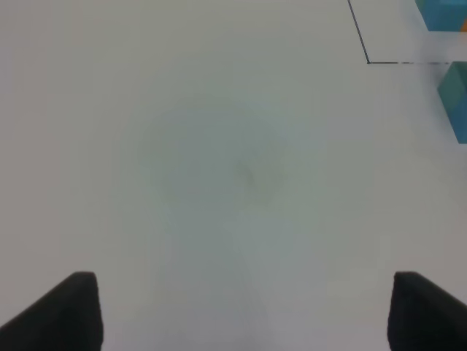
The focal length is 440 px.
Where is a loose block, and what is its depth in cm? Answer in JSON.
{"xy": [455, 99], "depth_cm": 47.7}
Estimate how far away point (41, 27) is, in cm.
51.8
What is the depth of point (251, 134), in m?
0.449
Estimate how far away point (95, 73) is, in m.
0.482
